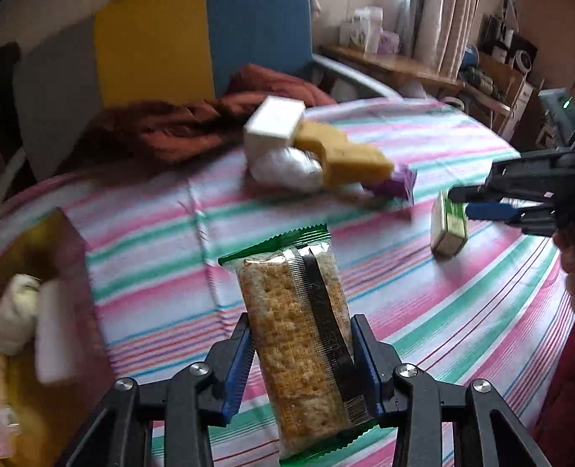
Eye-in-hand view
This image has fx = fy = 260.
How far would I have to move to get from the cracker pack near (299, 349) to the striped cloth near (168, 227) in a straight line?
around 199 mm
Tell me the depth offset from the cracker pack near (299, 349) to the striped cloth near (168, 227).
around 146 mm
What's the camera depth reading for the point at (276, 184)?
around 273 mm
distance the point at (280, 387) and the point at (457, 157)
around 466 mm
